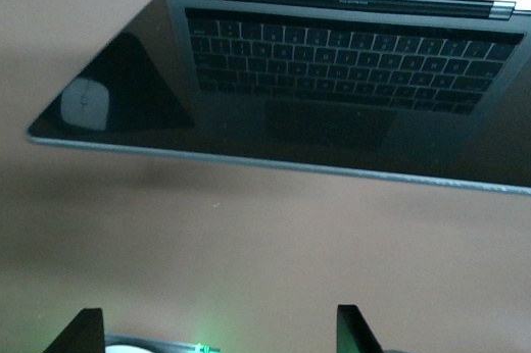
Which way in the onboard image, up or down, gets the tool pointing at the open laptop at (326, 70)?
Up
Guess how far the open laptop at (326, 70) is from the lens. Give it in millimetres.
About 218 millimeters
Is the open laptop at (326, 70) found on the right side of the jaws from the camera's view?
Yes
